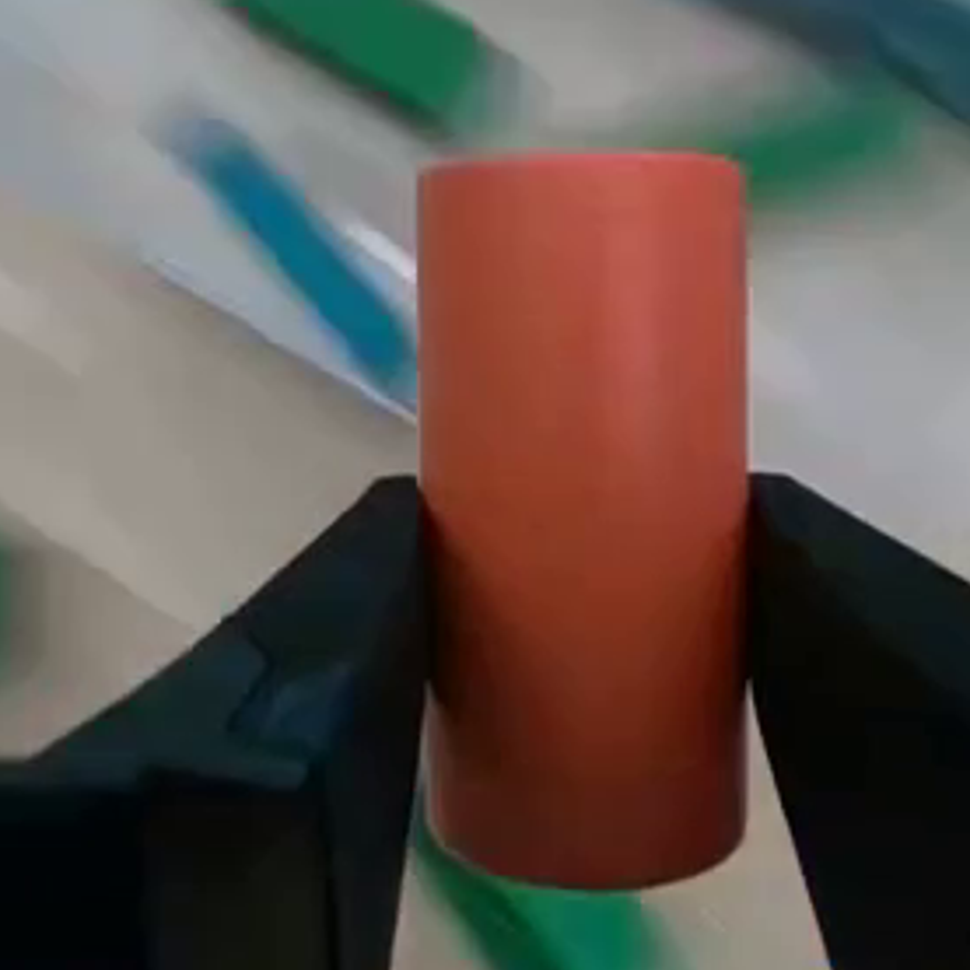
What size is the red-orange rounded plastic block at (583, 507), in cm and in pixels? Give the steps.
Real span ≈ 5.9 cm
Opposite edges: (583, 155), (583, 887)
Span in the image = 887 − 155 = 732 px
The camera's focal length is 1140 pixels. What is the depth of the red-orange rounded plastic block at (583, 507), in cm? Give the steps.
Depth = focal length × real span / span in the image = 1140 × 5.9 / 732 = 9.2 cm
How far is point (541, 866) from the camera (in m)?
0.09
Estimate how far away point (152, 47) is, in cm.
28.0
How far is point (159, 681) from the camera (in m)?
0.07
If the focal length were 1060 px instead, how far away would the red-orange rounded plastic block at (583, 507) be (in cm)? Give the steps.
Depth = focal length × real span / span in the image = 1060 × 5.9 / 732 = 8.5 cm
